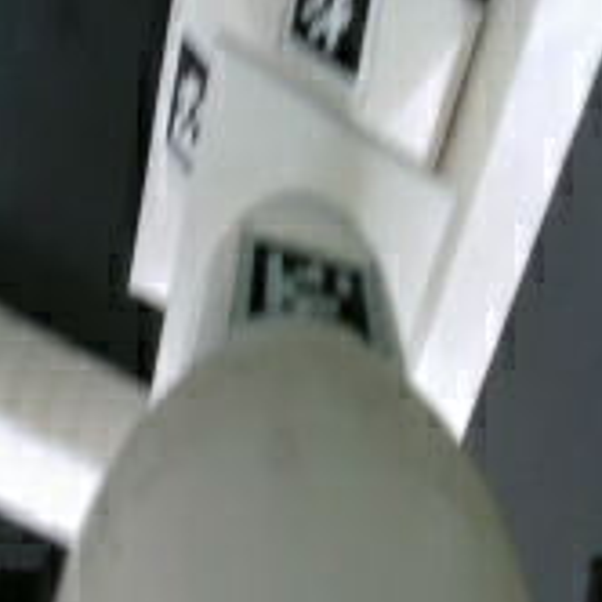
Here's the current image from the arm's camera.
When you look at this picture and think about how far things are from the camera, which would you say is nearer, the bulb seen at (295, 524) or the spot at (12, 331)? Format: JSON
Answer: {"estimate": "bulb seen at (295, 524)"}
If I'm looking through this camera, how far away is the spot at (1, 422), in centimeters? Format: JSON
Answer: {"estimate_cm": 18}
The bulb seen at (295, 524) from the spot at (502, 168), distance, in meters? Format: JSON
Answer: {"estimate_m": 0.11}
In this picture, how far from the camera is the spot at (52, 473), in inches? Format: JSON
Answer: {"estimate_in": 7}
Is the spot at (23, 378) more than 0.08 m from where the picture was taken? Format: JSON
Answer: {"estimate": true}
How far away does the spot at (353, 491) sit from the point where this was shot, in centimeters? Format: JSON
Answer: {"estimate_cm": 7}
